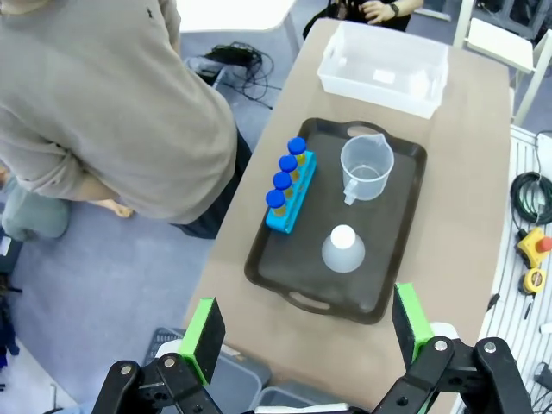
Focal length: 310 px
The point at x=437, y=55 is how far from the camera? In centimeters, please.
Around 66.1 cm.
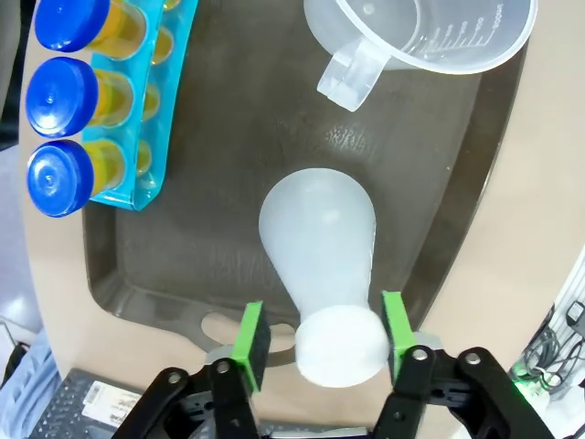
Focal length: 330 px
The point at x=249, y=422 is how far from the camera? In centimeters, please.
Around 7.6 cm.
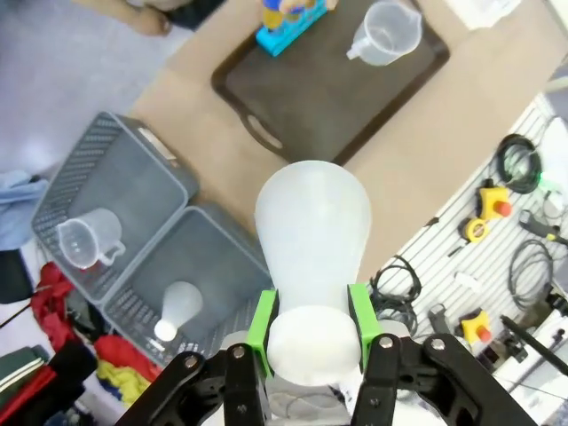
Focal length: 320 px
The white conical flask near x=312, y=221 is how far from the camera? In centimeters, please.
Around 17.1 cm.
